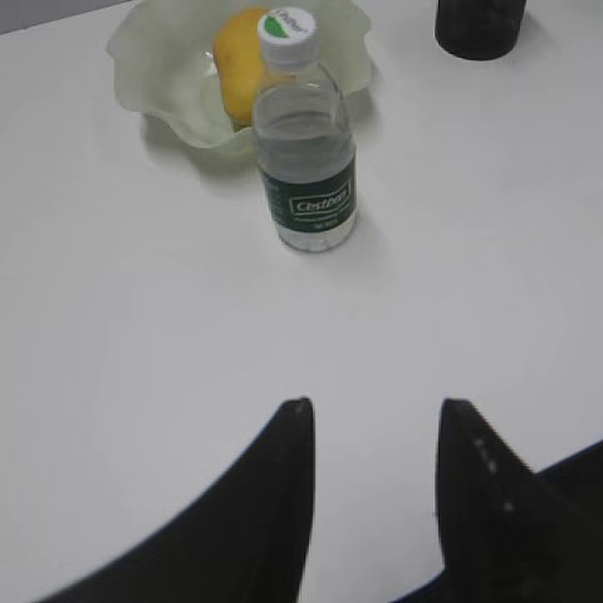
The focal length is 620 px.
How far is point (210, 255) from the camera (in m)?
0.449
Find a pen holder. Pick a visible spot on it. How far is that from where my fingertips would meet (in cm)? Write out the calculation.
Where the fingertips would meet: at (371, 442), depth: about 12.0 cm
Pen holder: at (480, 25), depth: about 53.6 cm
Forward = object depth - fingertip depth = 53.6 - 12.0 = 41.6 cm
Right of the fingertips: about 10.1 cm
Down from the fingertips: about -25.0 cm
Total distance = sqrt(forward^2 + right^2 + down^2) = sqrt(41.6^2 + 10.1^2 + (-25.0)^2) = 49.6 cm
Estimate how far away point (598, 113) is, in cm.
52.6
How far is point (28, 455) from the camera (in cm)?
36.9
